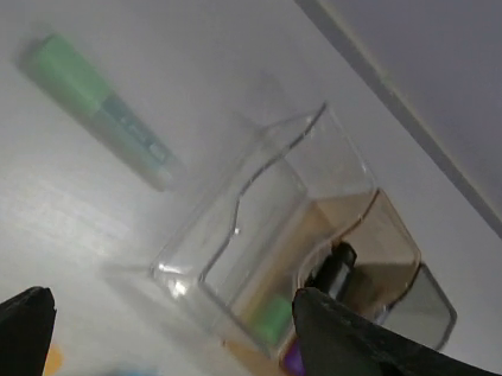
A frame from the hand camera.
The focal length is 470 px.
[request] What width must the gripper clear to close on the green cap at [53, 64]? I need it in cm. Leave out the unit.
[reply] 2.9
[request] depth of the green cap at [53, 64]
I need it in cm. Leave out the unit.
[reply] 26.4
